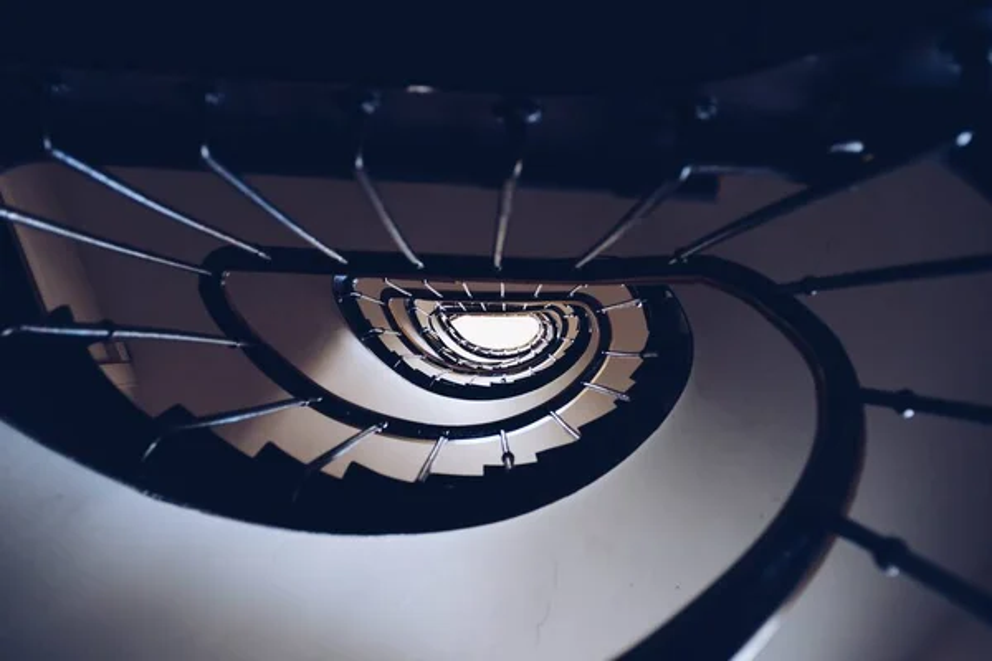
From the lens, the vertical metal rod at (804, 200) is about 1.36 m away.
